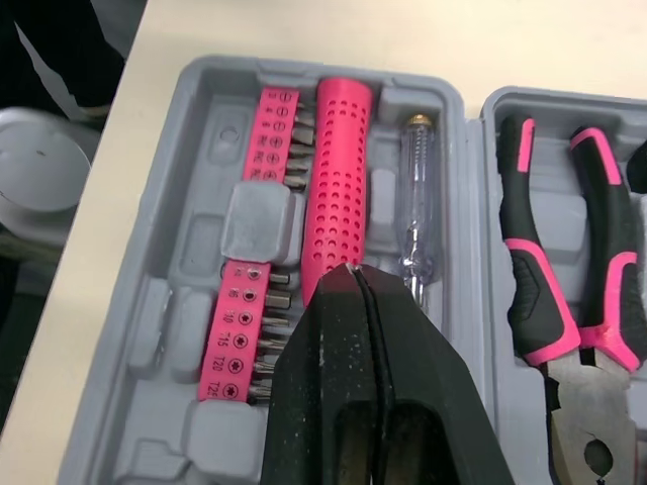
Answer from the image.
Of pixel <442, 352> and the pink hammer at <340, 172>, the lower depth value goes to pixel <442, 352>.
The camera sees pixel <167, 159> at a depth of 0.146 metres.
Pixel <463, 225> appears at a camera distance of 0.144 metres.
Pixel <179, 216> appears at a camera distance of 0.153 metres.
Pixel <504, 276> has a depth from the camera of 0.141 metres.
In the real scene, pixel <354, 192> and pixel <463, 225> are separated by 0.042 metres, point to point.
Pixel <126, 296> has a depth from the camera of 0.128 metres.
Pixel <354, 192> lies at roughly 0.148 metres from the camera.
